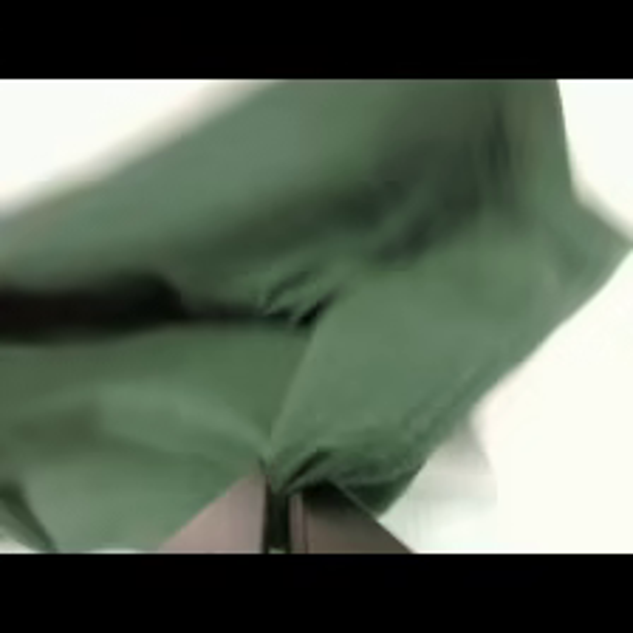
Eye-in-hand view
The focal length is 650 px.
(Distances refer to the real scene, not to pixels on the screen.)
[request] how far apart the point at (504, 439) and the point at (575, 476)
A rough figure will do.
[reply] Approximately 4 centimetres.
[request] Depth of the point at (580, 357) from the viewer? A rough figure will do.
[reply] Estimated at 32 centimetres.
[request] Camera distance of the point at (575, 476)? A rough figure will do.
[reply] Approximately 33 centimetres.
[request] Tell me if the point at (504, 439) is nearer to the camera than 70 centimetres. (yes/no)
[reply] yes
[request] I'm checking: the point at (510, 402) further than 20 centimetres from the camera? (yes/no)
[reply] yes
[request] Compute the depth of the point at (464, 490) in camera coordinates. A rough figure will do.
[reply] I'd estimate 35 centimetres.
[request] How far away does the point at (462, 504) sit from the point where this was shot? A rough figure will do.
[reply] Around 35 centimetres.
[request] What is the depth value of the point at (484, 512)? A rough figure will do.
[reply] It's about 35 centimetres away.
